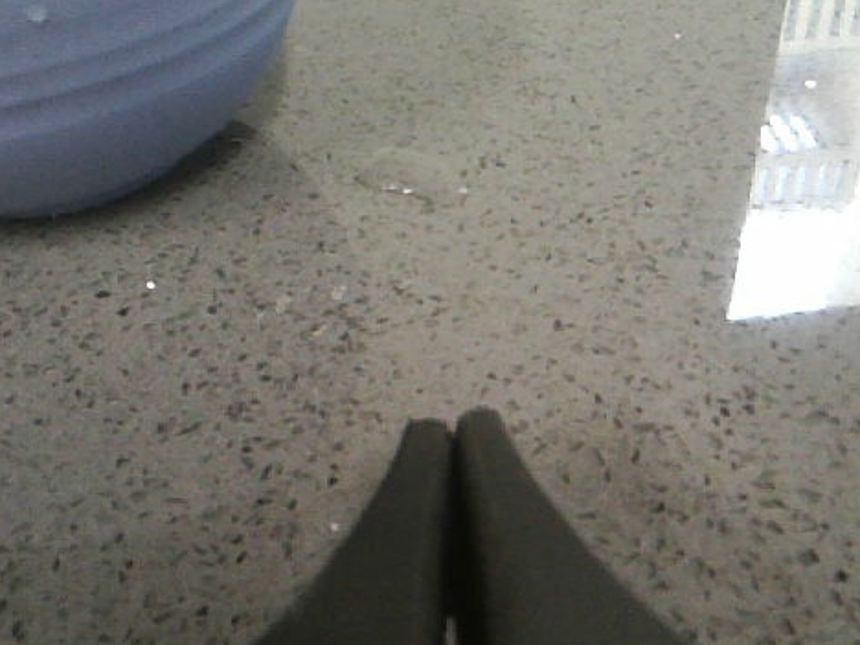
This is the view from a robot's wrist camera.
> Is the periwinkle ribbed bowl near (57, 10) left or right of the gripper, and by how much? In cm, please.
Maybe 7 cm to the left.
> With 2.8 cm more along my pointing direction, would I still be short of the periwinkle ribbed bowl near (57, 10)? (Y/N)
Y
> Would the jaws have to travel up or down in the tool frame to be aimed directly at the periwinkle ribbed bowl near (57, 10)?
Go up.
